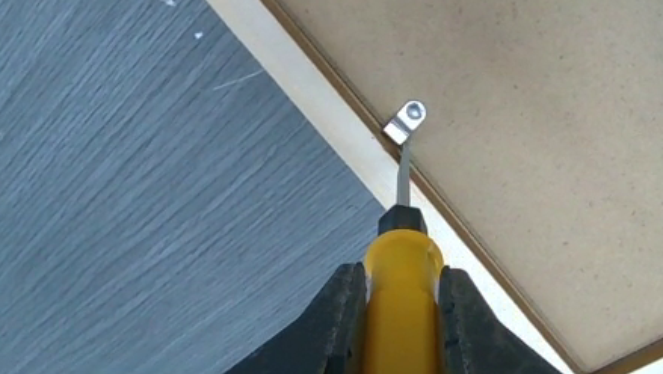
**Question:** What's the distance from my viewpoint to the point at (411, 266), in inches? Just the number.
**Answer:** 5.2

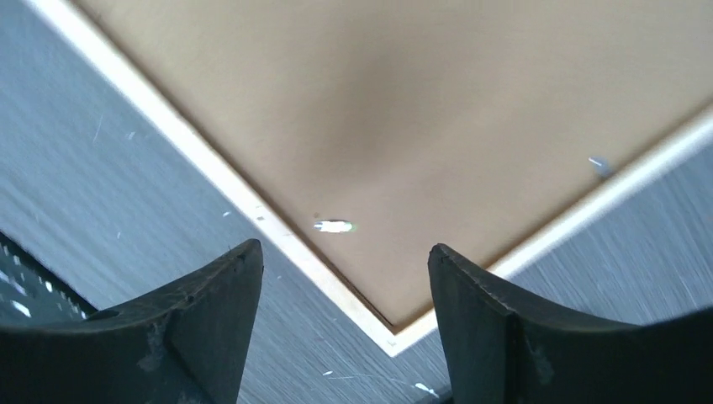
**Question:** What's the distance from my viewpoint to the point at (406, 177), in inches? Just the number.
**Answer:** 9.8

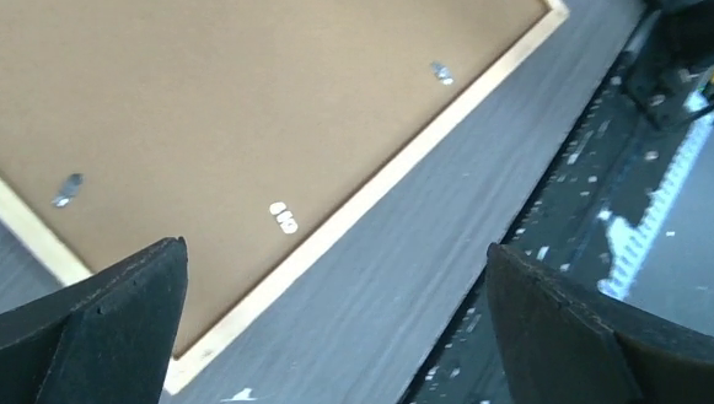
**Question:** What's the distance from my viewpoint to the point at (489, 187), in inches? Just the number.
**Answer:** 17.4

